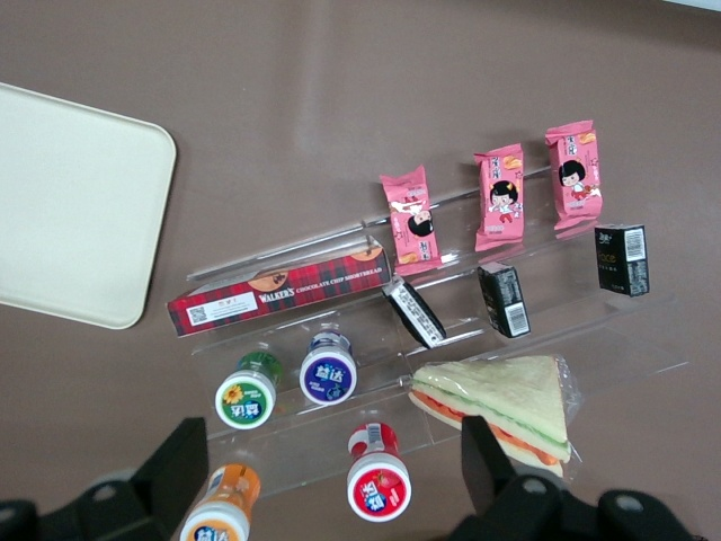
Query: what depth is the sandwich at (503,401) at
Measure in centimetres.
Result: about 37.1 cm
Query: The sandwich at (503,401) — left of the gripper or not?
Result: no
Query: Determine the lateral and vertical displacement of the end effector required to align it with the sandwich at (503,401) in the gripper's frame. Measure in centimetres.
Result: 12.7 cm right, then 8.6 cm down
